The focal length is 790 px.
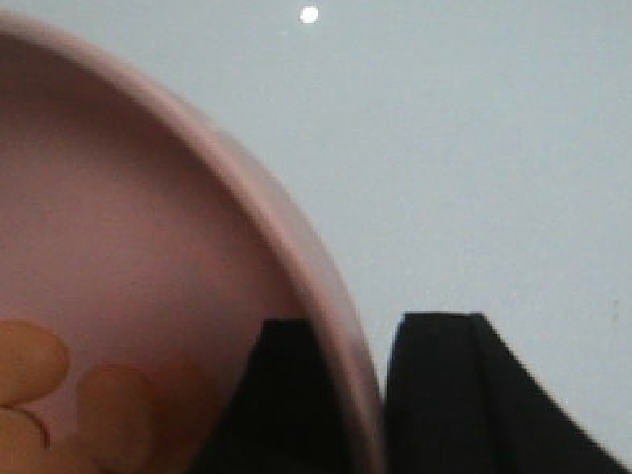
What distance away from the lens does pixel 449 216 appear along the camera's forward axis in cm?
41.2

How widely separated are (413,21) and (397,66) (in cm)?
5.3

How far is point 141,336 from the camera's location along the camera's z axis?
0.533 ft

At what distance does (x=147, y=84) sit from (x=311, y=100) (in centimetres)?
37.3

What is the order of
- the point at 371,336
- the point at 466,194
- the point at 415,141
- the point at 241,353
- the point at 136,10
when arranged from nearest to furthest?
the point at 241,353 → the point at 371,336 → the point at 466,194 → the point at 415,141 → the point at 136,10

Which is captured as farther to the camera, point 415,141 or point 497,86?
point 497,86

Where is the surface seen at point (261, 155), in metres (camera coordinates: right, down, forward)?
(-0.030, -0.046, 0.447)

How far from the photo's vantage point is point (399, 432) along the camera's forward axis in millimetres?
88

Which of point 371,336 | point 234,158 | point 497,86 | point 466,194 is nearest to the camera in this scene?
point 234,158

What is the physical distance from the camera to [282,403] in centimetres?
9.3

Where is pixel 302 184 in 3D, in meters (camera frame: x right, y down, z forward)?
(-0.007, -0.028, 0.430)

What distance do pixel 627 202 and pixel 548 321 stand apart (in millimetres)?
95

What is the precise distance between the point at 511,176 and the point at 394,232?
7.8cm

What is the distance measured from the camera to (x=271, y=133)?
1.510 ft

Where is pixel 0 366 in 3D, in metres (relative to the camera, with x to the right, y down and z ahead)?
(-0.062, 0.025, 0.164)

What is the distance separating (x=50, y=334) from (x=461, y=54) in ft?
1.297

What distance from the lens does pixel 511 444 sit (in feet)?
0.272

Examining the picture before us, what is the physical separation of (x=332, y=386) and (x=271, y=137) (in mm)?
370

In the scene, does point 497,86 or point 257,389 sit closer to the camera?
point 257,389

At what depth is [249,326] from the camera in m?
0.152

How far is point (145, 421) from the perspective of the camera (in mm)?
158

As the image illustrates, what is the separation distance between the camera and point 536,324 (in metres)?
0.367

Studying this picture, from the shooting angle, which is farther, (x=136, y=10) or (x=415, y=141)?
(x=136, y=10)
